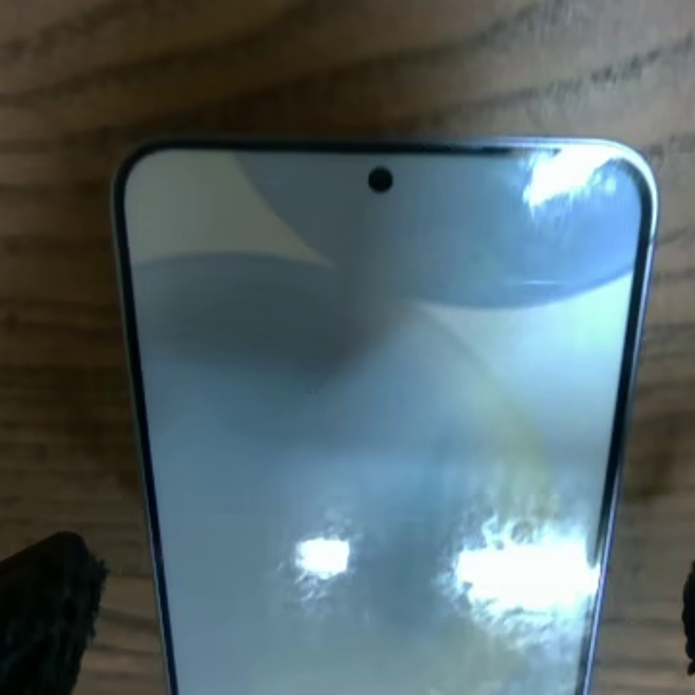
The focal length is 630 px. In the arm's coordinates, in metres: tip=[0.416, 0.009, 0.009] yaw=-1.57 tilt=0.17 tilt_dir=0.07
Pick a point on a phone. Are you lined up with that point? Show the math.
Phone: at (385, 290)
Spot straight below the gripper: (396, 529)
Error right in the image ≈ -0.002 m
Error up in the image ≈ 0.042 m
Image right, in the arm's axes = (cos(yaw), sin(yaw)) = (cos(-1.57), sin(-1.57)) = (0.001, -1.000)
Image up, in the arm's axes = (-sin(yaw), cos(yaw)) = (1.000, 0.001)
Move = error right * image right + error up * image up = -0.002 * (0.001, -1.000) + 0.042 * (1.000, 0.001) = (0.042, 0.002) m
Target = tip + move = (0.416, 0.009) + (0.042, 0.002) = (0.458, 0.011) m
Length of the move = sqrt(0.042^2 + 0.002^2) = 0.042 m
Lined up (within 0.02 m)? 0.042 >= 0.02, so no
